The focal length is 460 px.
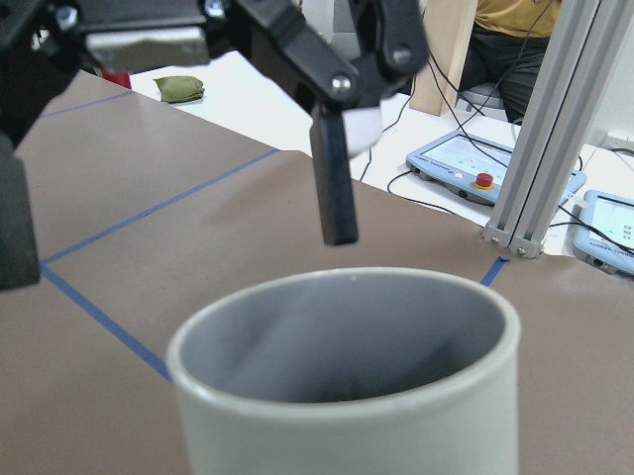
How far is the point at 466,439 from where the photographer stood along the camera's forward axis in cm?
8.8

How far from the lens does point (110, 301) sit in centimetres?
46.8

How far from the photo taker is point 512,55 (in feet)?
4.690

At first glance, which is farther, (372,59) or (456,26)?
(456,26)

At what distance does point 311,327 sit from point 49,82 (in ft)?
0.329

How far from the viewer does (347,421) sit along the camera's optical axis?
7.8 centimetres

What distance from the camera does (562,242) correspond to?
76.4 centimetres

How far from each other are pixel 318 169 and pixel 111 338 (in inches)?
14.49

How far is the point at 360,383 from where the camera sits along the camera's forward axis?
0.147 meters

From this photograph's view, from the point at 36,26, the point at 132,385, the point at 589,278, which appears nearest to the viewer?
the point at 36,26

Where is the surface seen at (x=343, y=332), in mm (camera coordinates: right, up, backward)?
(8, -30, -144)

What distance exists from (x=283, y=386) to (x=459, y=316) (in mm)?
59

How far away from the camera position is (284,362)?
0.145 meters

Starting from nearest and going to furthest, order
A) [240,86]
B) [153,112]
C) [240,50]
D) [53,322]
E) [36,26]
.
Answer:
[36,26] < [240,50] < [53,322] < [153,112] < [240,86]

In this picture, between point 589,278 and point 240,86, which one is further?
point 240,86

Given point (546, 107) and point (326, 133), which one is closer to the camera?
point (326, 133)

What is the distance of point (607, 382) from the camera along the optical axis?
0.412m

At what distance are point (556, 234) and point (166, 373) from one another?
67.3 centimetres

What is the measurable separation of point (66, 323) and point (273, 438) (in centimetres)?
43.2

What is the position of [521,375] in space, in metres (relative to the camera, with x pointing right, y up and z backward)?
(0.184, -0.127, -0.414)

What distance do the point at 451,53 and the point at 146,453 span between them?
1096mm

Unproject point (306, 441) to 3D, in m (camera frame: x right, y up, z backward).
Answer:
(-0.002, -0.036, -0.080)

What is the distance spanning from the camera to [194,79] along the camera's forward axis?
1241 millimetres
